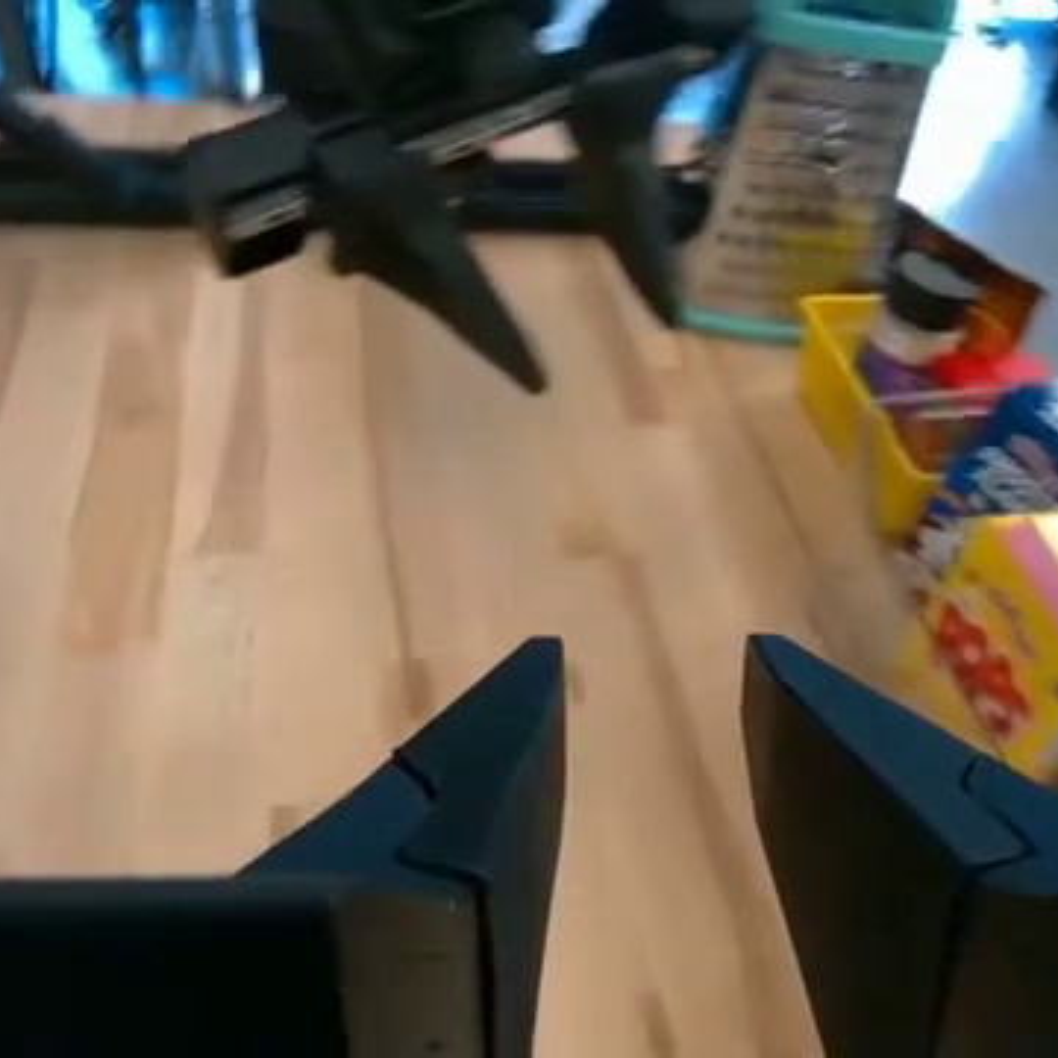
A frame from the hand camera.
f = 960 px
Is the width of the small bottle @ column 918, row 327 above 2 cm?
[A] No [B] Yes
B
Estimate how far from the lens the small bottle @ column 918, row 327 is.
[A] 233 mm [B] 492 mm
B
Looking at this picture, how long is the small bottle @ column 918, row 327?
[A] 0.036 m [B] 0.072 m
B
